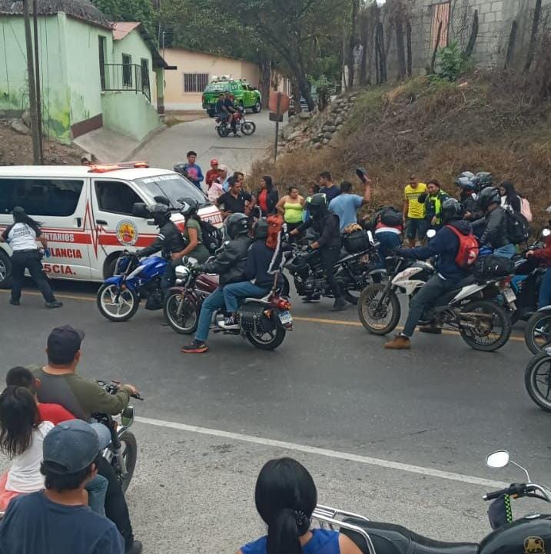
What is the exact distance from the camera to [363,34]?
884 inches

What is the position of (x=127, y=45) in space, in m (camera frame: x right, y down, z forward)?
(-5.71, -8.91, 28.03)

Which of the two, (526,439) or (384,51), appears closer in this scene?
(526,439)

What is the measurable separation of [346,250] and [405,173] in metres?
7.04

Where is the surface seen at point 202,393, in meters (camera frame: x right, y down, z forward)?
(-0.73, 1.16, 7.25)

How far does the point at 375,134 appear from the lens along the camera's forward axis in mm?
18422

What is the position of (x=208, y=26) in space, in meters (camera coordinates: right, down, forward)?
(-2.64, -9.91, 28.78)

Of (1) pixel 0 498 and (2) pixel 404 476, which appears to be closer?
(1) pixel 0 498

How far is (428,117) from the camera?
18.1m

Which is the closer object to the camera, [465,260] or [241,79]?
[465,260]

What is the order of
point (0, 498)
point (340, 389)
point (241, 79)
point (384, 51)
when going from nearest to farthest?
1. point (0, 498)
2. point (340, 389)
3. point (384, 51)
4. point (241, 79)

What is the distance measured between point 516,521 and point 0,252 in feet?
34.4

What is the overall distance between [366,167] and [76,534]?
15717 millimetres

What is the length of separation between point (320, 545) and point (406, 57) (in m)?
20.3

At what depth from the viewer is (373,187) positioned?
16.7 metres

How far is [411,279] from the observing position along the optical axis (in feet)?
28.0

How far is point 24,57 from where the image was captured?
2250 cm

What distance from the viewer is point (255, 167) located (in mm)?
20219

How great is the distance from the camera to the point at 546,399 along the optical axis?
654 centimetres

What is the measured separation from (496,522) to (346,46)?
22.7m

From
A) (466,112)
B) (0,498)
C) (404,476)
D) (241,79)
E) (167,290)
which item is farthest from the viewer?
(241,79)

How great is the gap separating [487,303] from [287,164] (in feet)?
38.3

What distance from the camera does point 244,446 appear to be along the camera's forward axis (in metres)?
5.95
